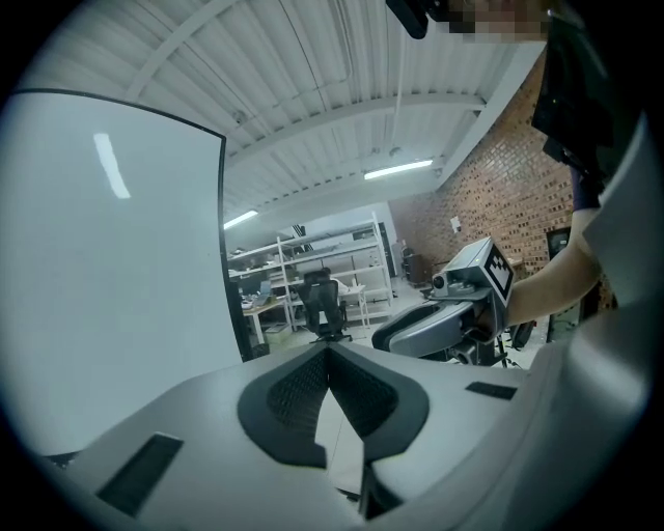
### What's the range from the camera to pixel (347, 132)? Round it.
1.8 meters

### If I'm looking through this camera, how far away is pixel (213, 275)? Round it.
0.4 meters

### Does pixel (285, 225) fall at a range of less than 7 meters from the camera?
Yep

